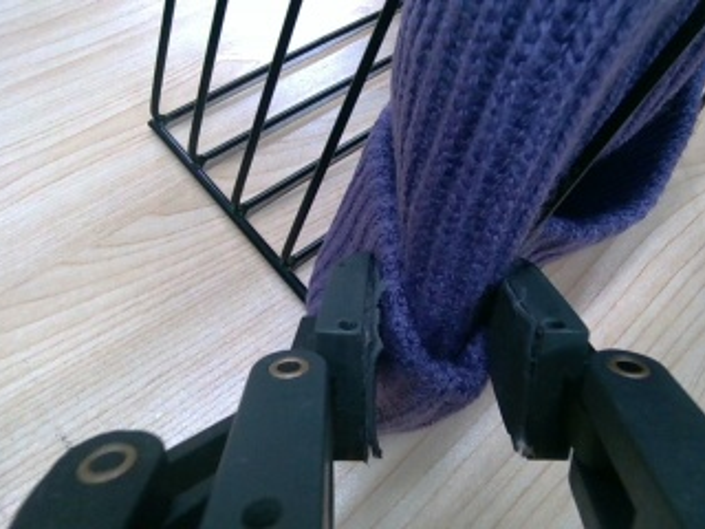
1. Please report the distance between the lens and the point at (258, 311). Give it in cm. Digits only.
17.7
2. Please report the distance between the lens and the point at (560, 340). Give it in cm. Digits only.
6.7
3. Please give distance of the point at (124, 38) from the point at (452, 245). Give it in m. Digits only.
0.235
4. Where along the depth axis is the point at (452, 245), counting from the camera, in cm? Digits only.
8.4
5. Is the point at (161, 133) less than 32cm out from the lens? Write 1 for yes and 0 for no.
1
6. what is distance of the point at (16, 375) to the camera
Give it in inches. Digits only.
6.5
